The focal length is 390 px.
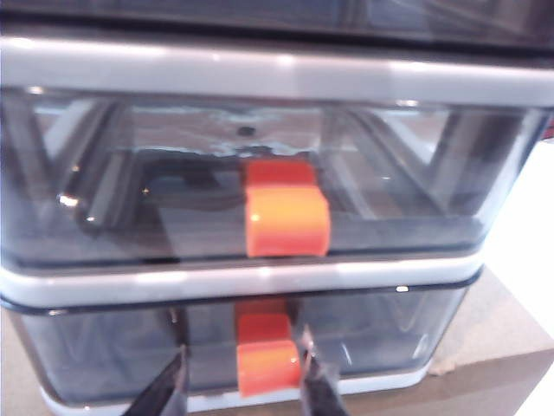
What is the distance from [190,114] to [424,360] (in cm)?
12.0

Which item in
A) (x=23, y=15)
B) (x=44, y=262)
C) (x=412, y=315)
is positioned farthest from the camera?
(x=412, y=315)

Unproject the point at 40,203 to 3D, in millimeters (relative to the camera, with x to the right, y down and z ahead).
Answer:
(-54, -1, 88)

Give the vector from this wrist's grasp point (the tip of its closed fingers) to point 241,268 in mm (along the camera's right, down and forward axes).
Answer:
(-2, -23, 7)

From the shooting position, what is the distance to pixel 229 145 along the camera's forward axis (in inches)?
3.61

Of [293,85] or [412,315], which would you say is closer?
[293,85]

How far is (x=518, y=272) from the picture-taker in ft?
1.14

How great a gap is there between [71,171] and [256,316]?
0.199 feet

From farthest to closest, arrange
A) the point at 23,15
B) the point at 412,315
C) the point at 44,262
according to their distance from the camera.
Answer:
the point at 412,315, the point at 44,262, the point at 23,15

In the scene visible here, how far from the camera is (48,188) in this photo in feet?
0.28

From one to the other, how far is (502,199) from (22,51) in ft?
0.40

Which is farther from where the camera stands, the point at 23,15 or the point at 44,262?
the point at 44,262

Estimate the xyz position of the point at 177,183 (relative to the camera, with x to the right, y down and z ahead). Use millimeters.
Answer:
(-24, -6, 89)

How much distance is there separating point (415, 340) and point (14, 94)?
0.14m

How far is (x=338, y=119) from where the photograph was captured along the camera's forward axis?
0.303 ft

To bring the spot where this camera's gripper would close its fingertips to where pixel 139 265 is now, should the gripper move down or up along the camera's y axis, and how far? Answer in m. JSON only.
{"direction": "up", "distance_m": 0.024}

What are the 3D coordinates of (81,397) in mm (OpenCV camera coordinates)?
(-60, 55, 116)

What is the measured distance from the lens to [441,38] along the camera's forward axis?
8.8 cm

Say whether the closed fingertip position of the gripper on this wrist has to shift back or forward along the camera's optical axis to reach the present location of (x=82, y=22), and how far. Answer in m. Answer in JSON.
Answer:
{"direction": "back", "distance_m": 0.023}

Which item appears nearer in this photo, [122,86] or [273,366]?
[122,86]

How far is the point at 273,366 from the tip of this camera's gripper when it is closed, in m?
0.01

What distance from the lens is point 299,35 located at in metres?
0.08

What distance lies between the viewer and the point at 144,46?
0.07 m

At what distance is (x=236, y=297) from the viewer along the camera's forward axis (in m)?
0.11

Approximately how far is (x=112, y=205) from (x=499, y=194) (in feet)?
0.34

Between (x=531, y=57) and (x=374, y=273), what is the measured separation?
0.07 metres

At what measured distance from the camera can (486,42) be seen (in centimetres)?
9.0
